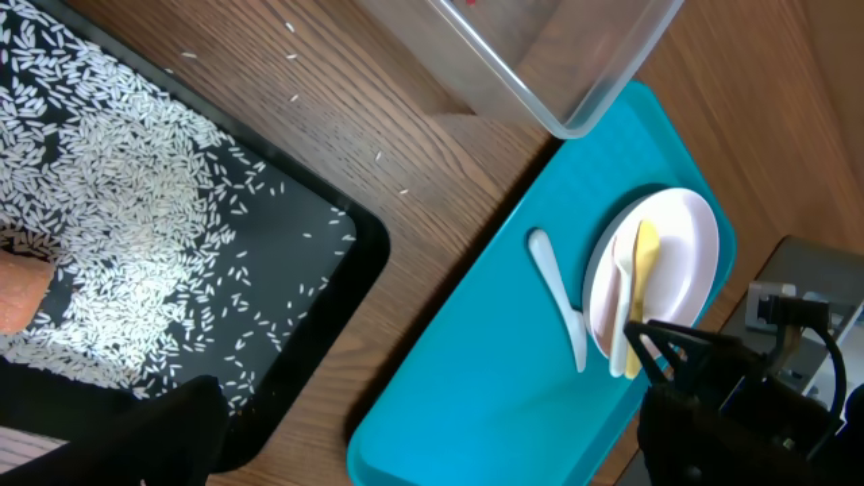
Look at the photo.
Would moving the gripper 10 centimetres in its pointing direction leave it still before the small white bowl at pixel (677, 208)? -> Yes.
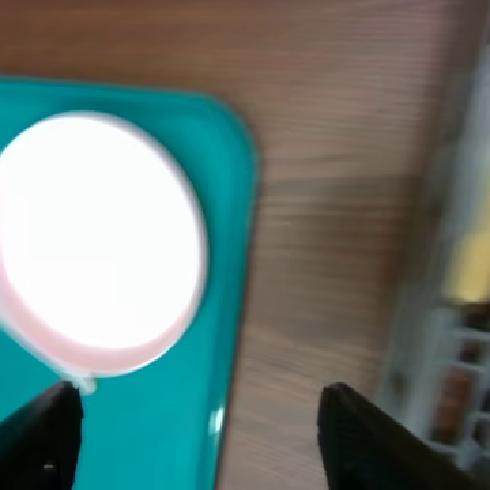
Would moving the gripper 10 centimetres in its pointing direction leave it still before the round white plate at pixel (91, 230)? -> Yes.
